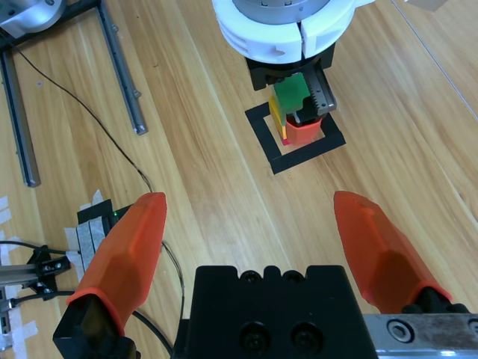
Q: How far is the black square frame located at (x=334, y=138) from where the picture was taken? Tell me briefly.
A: The camera is separated from the black square frame located at (x=334, y=138) by 0.385 m.
